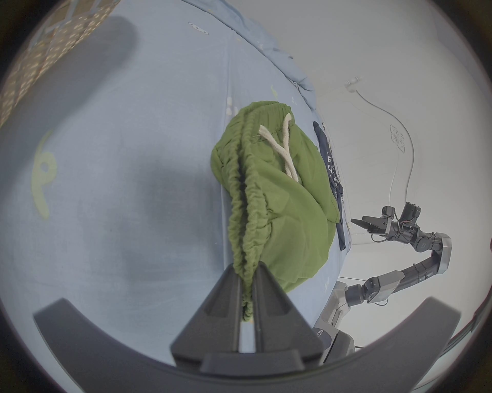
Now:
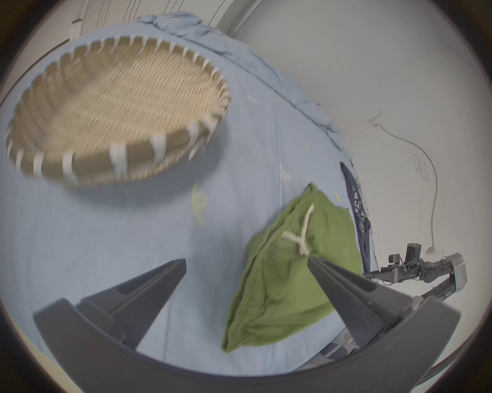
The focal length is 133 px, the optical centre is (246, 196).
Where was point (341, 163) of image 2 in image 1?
[314, 123]
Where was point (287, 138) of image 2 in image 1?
[247, 73]
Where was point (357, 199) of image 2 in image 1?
[330, 163]
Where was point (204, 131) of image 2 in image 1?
moved
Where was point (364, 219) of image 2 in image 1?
[336, 184]
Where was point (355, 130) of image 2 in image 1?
[329, 93]
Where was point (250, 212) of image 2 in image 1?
[150, 176]
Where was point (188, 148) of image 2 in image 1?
moved
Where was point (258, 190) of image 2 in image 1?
[176, 131]
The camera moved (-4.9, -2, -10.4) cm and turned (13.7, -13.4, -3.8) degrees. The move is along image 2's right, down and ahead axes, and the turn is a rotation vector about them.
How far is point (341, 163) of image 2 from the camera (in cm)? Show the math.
Same point in image 1: (314, 123)
Lens distortion: too large to triangulate
Depth: about 67.1 cm
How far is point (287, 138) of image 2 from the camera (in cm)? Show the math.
Same point in image 1: (247, 73)
Lens distortion: too large to triangulate
Depth: about 35.6 cm
